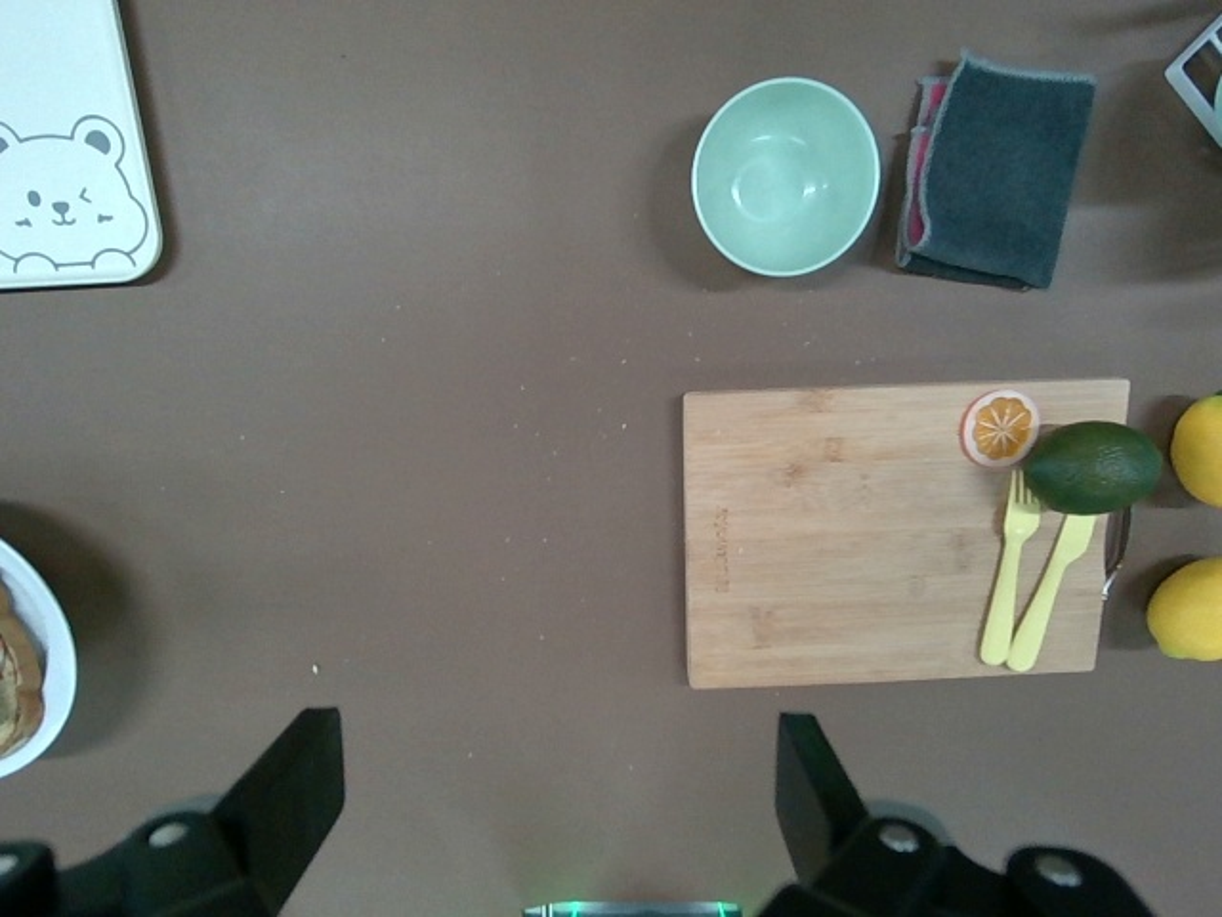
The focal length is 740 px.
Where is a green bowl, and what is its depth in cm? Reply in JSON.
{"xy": [787, 153], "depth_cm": 49.9}
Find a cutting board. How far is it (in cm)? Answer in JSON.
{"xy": [842, 524], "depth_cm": 56.4}
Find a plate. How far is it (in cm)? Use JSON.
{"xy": [35, 606], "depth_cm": 55.6}
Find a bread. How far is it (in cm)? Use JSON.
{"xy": [20, 660], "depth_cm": 57.6}
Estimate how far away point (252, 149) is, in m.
0.515
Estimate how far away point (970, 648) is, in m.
0.589
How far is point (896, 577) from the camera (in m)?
0.574
